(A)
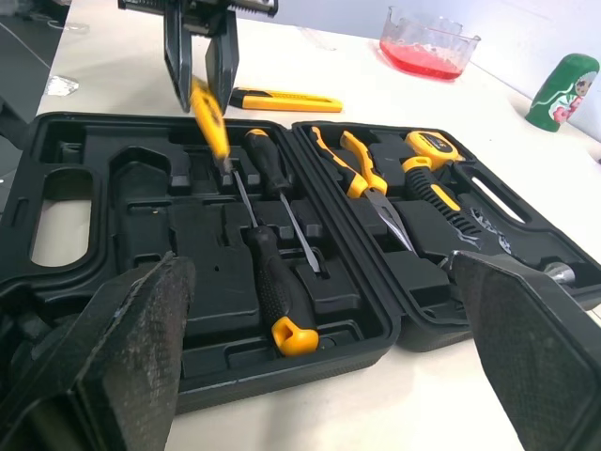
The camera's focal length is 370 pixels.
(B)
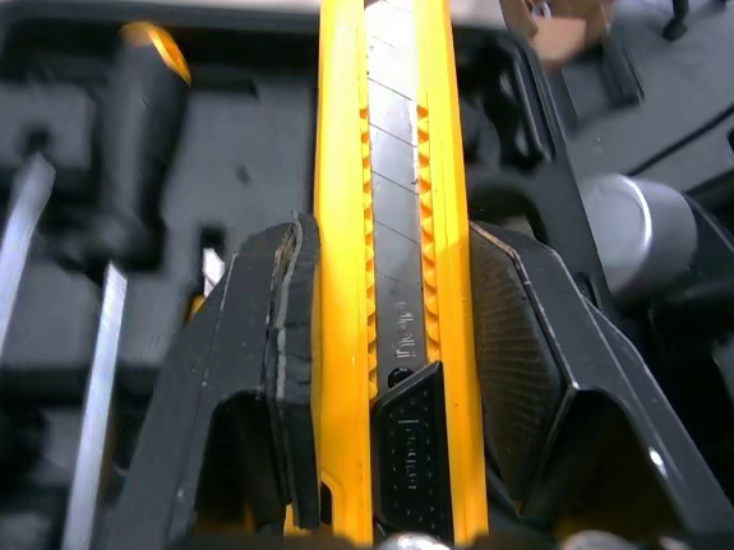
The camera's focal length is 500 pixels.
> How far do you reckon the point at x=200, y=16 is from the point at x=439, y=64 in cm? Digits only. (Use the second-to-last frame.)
56
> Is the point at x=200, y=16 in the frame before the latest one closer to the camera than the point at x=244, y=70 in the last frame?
No.
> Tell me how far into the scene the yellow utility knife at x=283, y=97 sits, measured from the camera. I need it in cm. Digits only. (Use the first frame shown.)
42
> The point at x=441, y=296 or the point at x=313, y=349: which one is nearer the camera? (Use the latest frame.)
point at x=313, y=349
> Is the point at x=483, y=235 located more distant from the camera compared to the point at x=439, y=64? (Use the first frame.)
No.
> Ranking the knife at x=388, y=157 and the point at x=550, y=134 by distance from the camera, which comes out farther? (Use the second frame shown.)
point at x=550, y=134
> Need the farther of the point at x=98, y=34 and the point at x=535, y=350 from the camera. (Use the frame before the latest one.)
point at x=98, y=34
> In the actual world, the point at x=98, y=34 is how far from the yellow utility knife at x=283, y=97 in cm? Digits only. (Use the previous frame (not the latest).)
25
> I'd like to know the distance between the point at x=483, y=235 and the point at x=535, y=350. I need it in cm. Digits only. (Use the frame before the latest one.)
22
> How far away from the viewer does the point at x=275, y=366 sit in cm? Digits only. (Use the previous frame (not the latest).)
16
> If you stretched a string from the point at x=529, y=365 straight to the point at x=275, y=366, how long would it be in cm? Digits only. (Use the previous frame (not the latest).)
11
